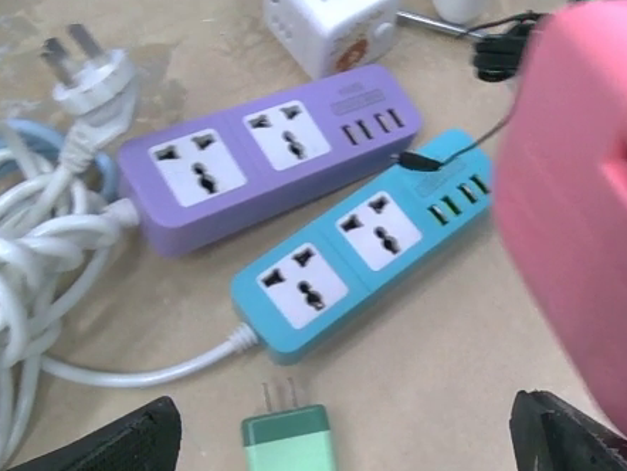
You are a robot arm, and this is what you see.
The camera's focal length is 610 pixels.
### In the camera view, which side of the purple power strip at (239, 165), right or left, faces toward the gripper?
right

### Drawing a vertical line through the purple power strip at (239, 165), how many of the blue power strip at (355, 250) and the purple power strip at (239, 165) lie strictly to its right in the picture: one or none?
one

